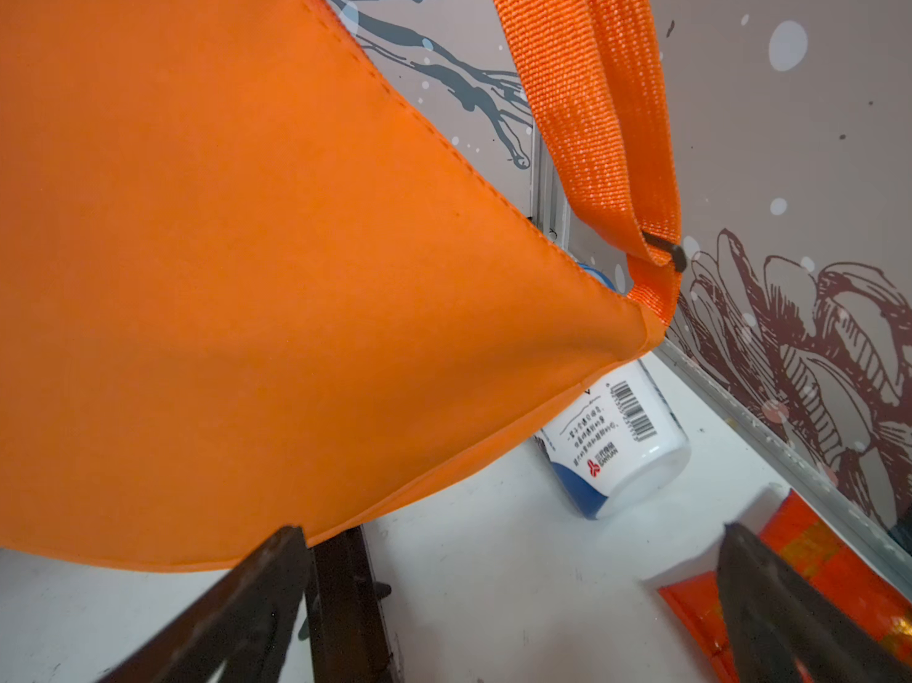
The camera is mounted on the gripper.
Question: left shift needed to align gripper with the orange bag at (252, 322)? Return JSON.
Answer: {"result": true}

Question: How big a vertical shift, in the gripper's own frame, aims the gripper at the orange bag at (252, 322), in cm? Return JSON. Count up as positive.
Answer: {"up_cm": 3.8}

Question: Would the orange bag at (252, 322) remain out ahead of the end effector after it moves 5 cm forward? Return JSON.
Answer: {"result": false}

